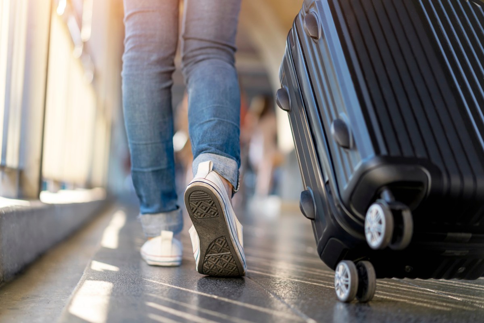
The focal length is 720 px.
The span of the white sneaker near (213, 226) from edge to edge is 0.09m.
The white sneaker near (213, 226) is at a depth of 1.35m.
